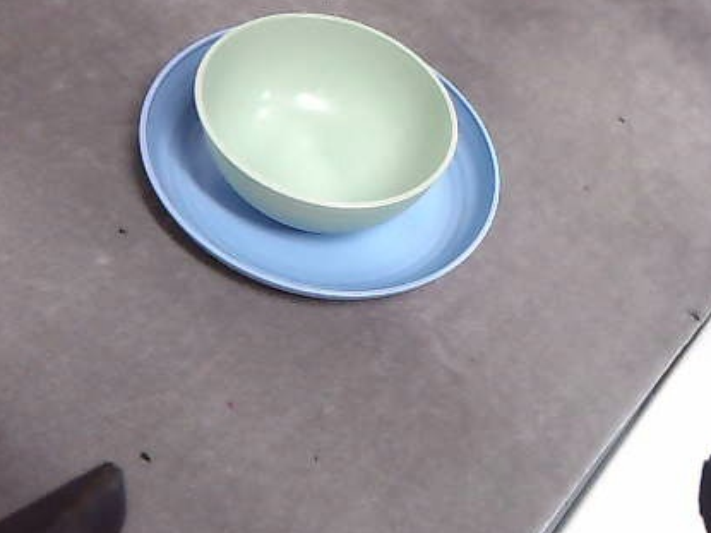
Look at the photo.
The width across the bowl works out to 0.136 metres.
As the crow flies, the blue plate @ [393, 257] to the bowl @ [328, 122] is 0.104 metres.
